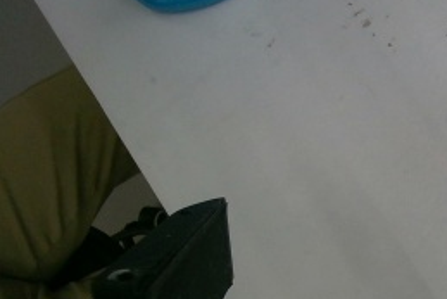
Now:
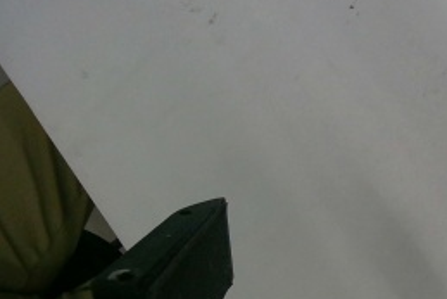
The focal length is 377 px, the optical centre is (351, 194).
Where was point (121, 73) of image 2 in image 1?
[186, 81]
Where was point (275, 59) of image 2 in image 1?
[323, 81]
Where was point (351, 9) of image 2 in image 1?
[389, 46]
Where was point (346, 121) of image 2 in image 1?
[380, 137]
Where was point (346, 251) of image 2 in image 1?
[375, 244]
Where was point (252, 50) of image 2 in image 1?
[304, 72]
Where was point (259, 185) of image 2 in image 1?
[304, 185]
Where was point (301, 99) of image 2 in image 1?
[343, 116]
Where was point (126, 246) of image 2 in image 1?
hidden
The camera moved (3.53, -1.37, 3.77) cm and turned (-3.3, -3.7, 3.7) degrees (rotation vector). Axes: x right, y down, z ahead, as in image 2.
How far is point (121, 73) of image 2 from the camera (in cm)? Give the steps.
Same point in image 1: (186, 81)
Lens distortion: small
Without the rotation = (186, 81) rotated by (3.3, 3.7, -3.7) degrees = (204, 70)
Disparity in x = 204 - 121 = 83 px
Pixels from centre = 204 - 351 = -147 px
Depth = (focal length * move right - pixels from centre * move ahead) / disparity = (377 * 3.53 - (-147) * 3.77) / 83 = (1330.81 - (-554.19)) / 83 = 1885 / 83 = 22.7 cm
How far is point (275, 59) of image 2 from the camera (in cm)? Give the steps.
Same point in image 1: (323, 81)
Lens distortion: small
Without the rotation = (323, 81) rotated by (3.3, 3.7, -3.7) degrees = (339, 59)
Disparity in x = 339 - 275 = 64 px
Pixels from centre = 339 - 351 = -12 px
Depth = (focal length * move right - pixels from centre * move ahead) / disparity = (377 * 3.53 - (-12) * 3.77) / 64 = (1330.81 - (-45.24)) / 64 = 1376.05 / 64 = 21.5 cm
